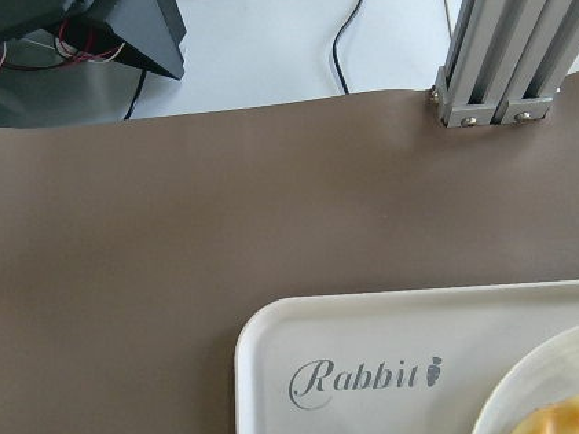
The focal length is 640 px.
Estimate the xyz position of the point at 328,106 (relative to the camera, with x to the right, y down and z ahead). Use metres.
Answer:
(0.025, -0.072, 0.423)

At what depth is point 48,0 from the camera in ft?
1.433

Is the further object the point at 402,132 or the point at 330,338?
the point at 402,132

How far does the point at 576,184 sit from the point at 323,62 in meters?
0.246

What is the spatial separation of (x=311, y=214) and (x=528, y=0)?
0.167 m

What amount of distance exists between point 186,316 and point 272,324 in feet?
0.176

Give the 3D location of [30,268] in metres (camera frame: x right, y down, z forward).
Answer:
(-0.164, 0.033, 0.400)

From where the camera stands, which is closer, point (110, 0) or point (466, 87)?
point (466, 87)

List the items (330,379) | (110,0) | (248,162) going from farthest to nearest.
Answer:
(110,0) → (248,162) → (330,379)

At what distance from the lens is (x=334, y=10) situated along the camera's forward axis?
1.879ft

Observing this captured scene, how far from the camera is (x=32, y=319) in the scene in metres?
0.388

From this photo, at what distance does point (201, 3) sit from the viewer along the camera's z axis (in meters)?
0.589

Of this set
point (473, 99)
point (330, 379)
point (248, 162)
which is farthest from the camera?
point (248, 162)

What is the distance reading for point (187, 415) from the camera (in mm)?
360

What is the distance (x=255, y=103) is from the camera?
1.789ft

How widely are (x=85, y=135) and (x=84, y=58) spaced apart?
0.143 m

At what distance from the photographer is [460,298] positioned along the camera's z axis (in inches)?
14.42

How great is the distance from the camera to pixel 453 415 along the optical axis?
1.137ft

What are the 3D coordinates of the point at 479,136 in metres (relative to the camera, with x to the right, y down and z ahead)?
(0.120, -0.050, 0.407)

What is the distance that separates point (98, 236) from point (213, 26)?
10.13 inches

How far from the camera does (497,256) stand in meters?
0.378

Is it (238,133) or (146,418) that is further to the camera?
(238,133)

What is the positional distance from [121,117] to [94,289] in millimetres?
205
